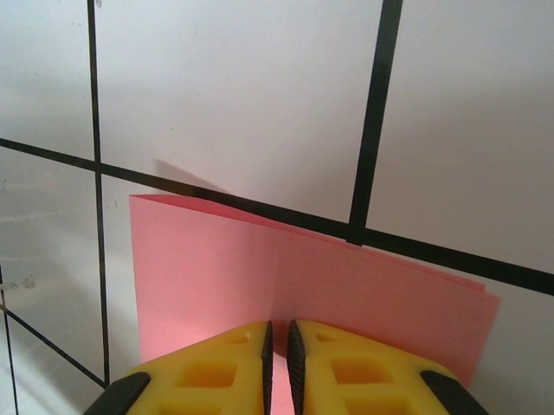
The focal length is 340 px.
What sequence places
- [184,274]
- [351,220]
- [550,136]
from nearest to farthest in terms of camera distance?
[550,136] → [351,220] → [184,274]

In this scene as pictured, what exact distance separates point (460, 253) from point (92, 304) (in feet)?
0.47

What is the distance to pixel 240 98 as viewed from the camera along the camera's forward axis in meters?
0.09

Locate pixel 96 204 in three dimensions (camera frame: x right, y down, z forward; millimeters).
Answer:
(-70, -3, 131)

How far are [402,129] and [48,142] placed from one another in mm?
142

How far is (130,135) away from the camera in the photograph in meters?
0.11

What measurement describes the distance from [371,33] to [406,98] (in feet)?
0.05

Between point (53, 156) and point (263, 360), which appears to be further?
point (53, 156)

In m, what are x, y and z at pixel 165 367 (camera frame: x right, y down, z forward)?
(-0.021, 0.030, 0.065)

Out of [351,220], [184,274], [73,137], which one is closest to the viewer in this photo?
[351,220]

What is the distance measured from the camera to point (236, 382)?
0.06 m

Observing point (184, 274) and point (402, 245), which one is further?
point (184, 274)

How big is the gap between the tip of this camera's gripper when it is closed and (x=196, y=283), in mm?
32

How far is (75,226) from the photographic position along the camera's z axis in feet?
0.47

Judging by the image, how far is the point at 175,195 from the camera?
0.11 m

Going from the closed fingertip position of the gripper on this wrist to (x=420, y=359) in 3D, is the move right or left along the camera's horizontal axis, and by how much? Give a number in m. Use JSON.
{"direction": "right", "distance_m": 0.026}

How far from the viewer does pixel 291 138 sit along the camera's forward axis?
8.3cm

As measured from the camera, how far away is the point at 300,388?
0.255ft

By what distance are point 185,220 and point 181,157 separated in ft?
0.06

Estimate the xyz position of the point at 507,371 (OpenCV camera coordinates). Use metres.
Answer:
(0.046, 0.032, 0.067)

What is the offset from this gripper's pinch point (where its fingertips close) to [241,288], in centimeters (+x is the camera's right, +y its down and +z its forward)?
(-1.2, -1.3, 0.2)

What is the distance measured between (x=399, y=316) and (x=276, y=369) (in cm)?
4.1

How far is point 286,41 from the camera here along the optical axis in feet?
0.26

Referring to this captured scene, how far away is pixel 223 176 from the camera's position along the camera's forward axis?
0.315 feet

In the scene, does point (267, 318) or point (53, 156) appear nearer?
point (267, 318)

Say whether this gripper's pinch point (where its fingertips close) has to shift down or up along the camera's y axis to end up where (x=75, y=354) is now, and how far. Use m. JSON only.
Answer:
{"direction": "down", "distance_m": 0.035}
